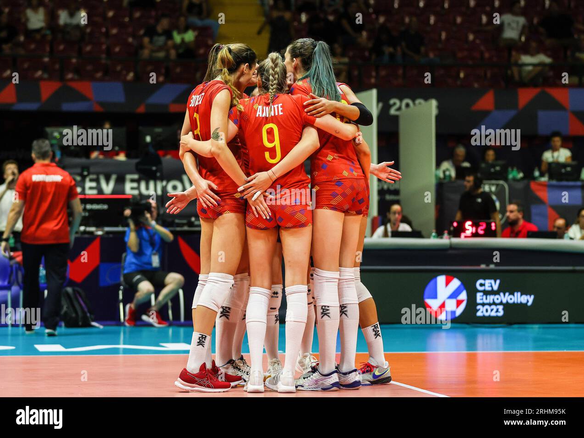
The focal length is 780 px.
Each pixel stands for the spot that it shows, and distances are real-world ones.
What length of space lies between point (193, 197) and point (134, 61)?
379 inches

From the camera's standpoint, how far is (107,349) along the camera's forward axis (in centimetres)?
704

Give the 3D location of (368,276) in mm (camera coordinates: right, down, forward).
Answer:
(894, 677, 9111)

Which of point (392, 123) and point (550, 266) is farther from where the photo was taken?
point (392, 123)

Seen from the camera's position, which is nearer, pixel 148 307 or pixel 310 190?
pixel 310 190

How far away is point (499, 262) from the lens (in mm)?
9379

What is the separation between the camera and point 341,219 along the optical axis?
15.0ft

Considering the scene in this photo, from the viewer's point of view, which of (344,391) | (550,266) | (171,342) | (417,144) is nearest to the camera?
(344,391)

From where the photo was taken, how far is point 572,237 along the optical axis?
1156 centimetres

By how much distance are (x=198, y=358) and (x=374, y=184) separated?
276 inches

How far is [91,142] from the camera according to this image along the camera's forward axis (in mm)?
13347

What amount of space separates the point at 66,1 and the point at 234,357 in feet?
40.6

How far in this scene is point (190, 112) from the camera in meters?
4.69

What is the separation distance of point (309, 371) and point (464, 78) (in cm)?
1190

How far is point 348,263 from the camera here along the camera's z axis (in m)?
4.70

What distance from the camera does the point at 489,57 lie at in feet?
52.1

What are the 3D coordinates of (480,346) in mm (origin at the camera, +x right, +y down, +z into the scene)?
(1758, 1187, 7280)

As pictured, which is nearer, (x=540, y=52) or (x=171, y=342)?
(x=171, y=342)

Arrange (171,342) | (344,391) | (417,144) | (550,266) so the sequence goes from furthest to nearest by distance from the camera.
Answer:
(417,144) → (550,266) → (171,342) → (344,391)

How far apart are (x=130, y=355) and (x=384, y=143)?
9721mm

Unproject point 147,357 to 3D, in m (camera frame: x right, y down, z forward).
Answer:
(-1.19, 1.13, 6.40)

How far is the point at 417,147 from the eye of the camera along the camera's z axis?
12.8 meters
